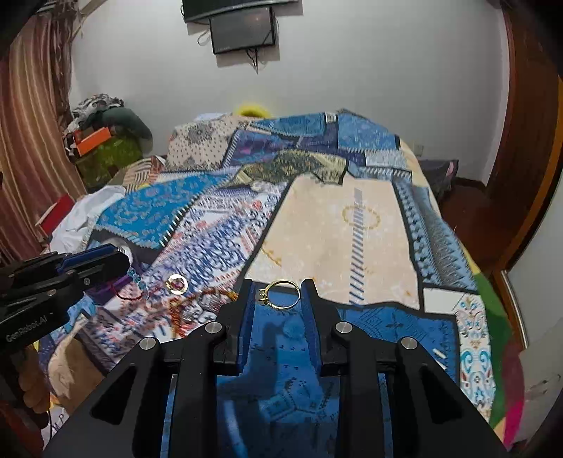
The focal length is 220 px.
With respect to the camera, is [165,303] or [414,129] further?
[414,129]

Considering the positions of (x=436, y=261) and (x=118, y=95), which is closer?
(x=436, y=261)

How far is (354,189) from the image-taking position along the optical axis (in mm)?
327

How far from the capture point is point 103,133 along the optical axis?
105.6 cm

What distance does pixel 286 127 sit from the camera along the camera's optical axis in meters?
0.705

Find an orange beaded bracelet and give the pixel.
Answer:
[197, 302]

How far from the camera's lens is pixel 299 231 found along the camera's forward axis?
23.9cm

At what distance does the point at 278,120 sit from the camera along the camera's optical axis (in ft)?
2.391

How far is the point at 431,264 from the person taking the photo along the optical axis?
0.635ft

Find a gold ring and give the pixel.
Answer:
(280, 294)

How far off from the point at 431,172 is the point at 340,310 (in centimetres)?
148.3

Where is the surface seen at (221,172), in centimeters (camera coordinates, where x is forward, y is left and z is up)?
(49.5, 12.5, 14.3)

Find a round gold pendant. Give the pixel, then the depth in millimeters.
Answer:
[176, 283], 191 millimeters

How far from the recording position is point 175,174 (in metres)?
0.591

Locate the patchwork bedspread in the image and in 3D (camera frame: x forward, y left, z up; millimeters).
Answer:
[337,229], at (253, -76, 4)

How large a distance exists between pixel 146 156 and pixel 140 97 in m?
0.553

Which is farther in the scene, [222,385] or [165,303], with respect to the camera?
[165,303]

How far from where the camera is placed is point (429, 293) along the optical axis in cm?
16.2

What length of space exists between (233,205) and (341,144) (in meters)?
0.438

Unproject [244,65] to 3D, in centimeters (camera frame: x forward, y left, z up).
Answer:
(108.9, 19.5, 107.9)

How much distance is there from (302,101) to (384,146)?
0.914 m
